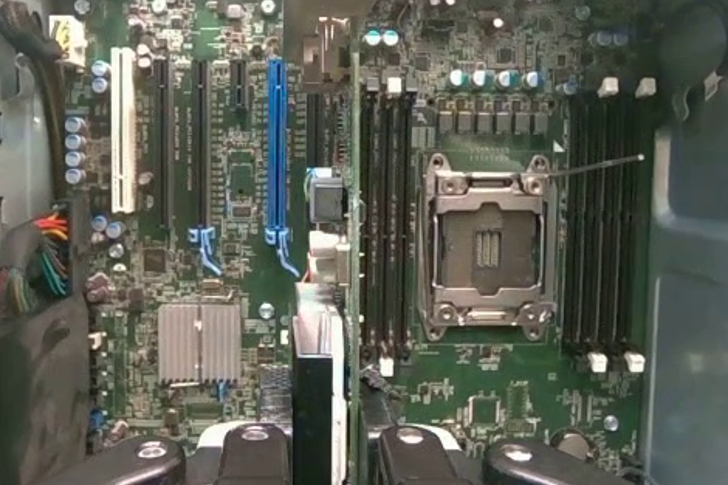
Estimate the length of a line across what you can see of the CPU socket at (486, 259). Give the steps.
Real size: about 8.4 cm
Edge pixels: (485, 325), (488, 172)
Size in pixels = sqrt((488 - 485)^2 + (325 - 172)^2) = 153 px
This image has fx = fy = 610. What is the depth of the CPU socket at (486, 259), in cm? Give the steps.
Distance from the camera = focal length * real size / size in pixels = 610 * 8.4 / 153 = 33.5 cm
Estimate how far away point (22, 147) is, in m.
0.30
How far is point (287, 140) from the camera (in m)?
0.33
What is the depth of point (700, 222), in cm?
30.0
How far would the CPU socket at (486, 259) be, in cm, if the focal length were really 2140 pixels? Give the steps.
Distance from the camera = focal length * real size / size in pixels = 2140 * 8.4 / 153 = 117.5 cm
